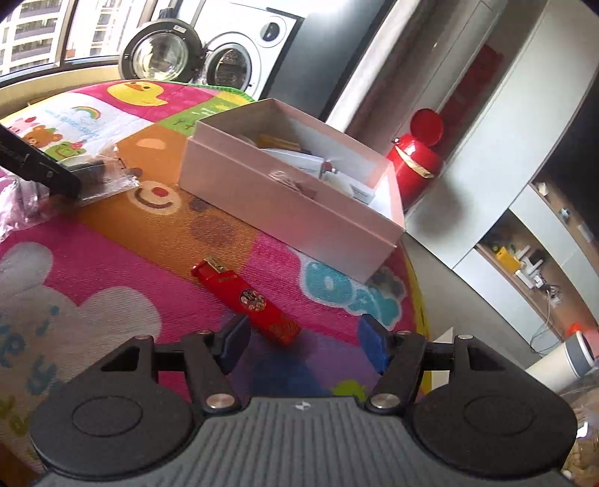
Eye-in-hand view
[INFO] depth to the red lighter: 17.7 cm
[INFO] measured depth of the colourful play mat near <112, 262>: 15.6 cm
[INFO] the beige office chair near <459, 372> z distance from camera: not in frame
[INFO] distance camera to pixel <127, 112>: 29.9 cm
